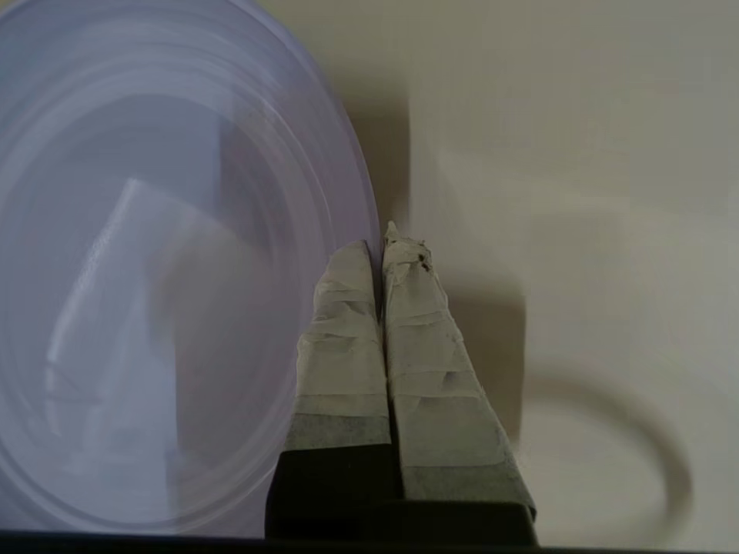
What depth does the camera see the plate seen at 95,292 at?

19.1cm

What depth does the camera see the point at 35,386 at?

18.7cm

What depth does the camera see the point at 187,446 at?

18.1cm

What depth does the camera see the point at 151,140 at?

17.9cm

